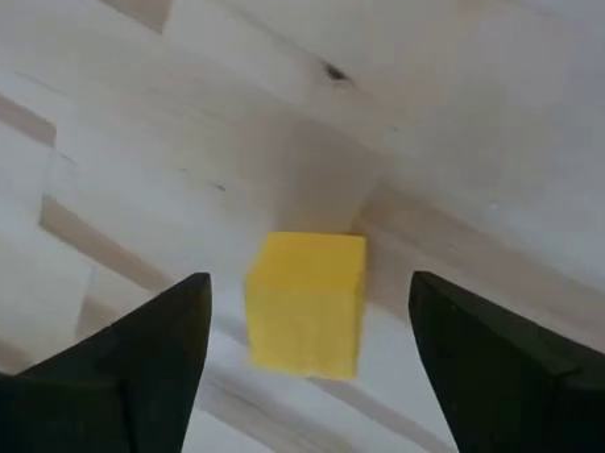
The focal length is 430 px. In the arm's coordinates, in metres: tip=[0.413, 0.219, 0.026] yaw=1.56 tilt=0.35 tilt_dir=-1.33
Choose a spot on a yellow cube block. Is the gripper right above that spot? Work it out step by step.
Yellow cube block: pixel (303, 287)
Where the gripper would land: (313, 291)
Error right in the image ≈ -0.001 m
Error up in the image ≈ 0.005 m
Image right, in the arm's axes = (cos(yaw), sin(yaw)) = (cos(1.56), sin(1.56)) = (0.011, 1.000)
Image up, in the arm's axes = (-sin(yaw), cos(yaw)) = (-1.000, 0.011)
Move = error right × image right + error up × image up = -0.001 × (0.011, 1.000) + 0.005 × (-1.000, 0.011) = (-0.005, -0.001) m
New position = tip + move = (0.413, 0.219) + (-0.005, -0.001) = (0.408, 0.218) m
Length of the move = √((-0.005)² + (-0.001)²) = 0.005 m
Lined up (within 0.02 m)? 0.005 < 0.02, so yes
